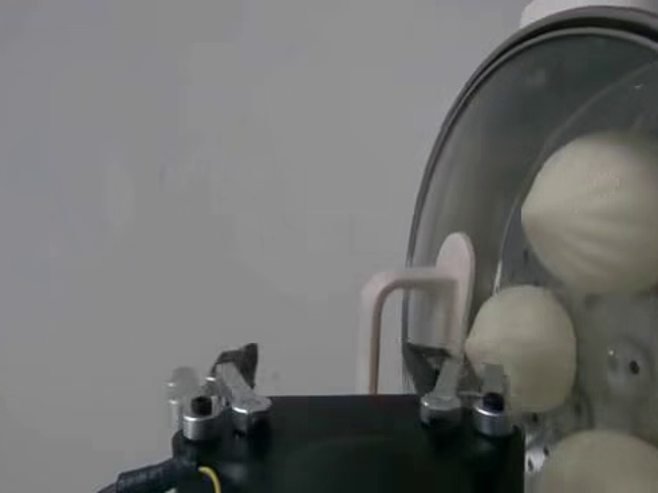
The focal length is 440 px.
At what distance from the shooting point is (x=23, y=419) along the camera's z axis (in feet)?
1.70

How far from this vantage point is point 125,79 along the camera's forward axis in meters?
0.49

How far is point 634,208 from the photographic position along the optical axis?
189 mm

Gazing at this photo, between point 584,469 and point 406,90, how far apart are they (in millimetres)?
417

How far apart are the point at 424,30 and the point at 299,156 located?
203mm

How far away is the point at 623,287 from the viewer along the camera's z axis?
0.20 meters

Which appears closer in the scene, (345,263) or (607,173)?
(607,173)

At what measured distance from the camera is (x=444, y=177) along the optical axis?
0.967ft

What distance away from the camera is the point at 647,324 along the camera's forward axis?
0.21 metres

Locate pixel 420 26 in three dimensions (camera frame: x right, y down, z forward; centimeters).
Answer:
(10.4, -25.2, 50.8)

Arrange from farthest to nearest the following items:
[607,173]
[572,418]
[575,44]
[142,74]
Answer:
1. [142,74]
2. [572,418]
3. [575,44]
4. [607,173]

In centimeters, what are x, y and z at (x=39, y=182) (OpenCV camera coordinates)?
(-34.3, -7.5, 50.4)

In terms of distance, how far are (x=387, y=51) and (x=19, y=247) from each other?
492mm

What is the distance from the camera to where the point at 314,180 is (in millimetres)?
508

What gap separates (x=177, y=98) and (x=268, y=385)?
347 mm

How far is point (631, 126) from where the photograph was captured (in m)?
0.22

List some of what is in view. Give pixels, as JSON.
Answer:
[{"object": "clear glass cover", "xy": [457, 174]}]

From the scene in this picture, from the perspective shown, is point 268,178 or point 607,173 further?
point 268,178
